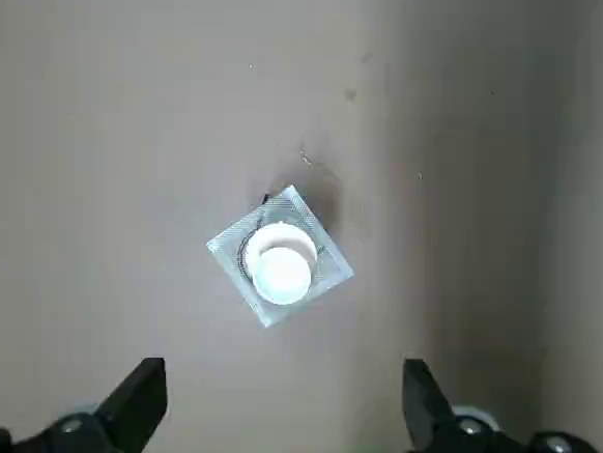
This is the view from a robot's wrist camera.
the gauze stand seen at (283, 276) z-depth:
45 cm.
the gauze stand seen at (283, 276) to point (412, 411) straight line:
33 cm.
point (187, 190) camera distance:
59 cm.
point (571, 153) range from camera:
55 cm.
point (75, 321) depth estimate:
65 cm.
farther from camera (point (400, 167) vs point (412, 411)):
Point (400, 167).
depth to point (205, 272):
62 cm.
